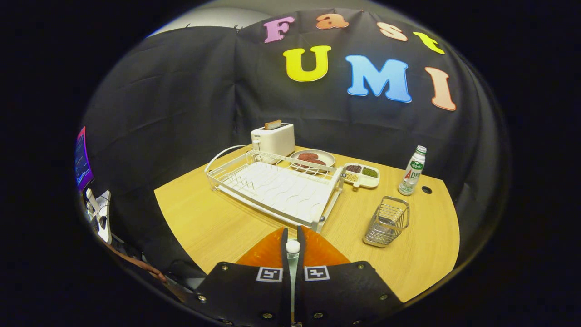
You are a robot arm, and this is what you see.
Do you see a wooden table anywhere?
yep
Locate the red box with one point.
I'd need a view that shows the red box, and this one doesn't.
